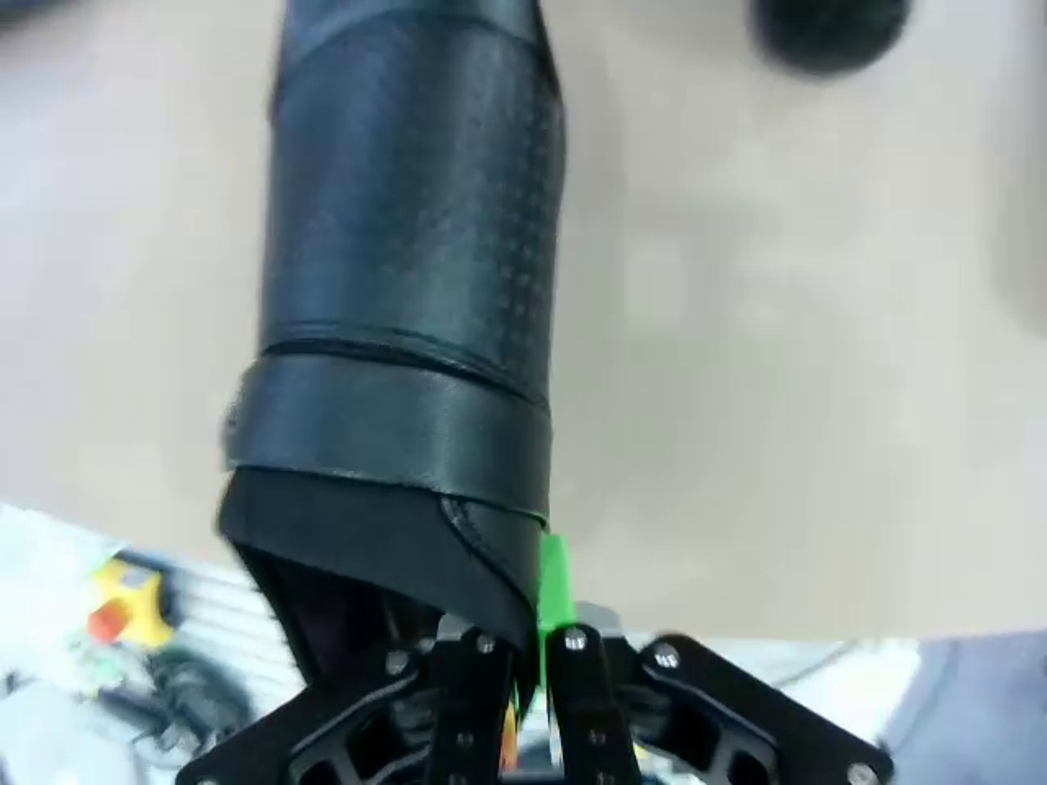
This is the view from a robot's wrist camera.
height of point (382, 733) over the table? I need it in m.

around 0.211 meters

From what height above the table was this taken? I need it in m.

around 0.279 meters

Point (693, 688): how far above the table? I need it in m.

around 0.205 meters

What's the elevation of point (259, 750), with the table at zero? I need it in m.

around 0.227 meters

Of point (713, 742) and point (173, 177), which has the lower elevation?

point (173, 177)

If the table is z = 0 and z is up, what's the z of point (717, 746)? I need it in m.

around 0.210 meters

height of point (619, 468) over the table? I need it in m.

around 0.000 meters

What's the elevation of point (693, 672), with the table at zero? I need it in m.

around 0.201 meters

